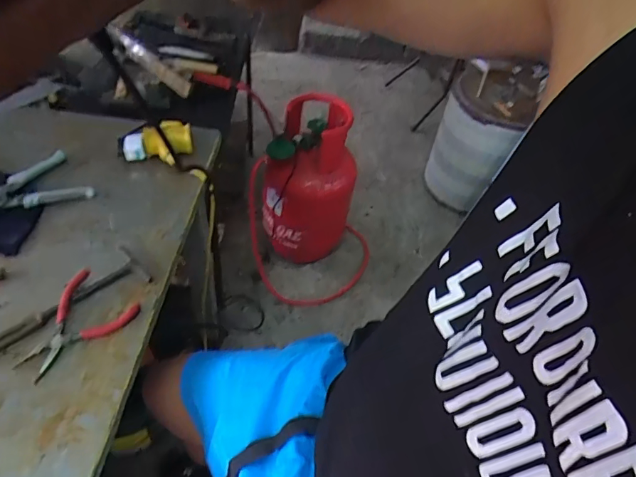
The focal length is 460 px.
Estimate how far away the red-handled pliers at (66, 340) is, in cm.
59.7
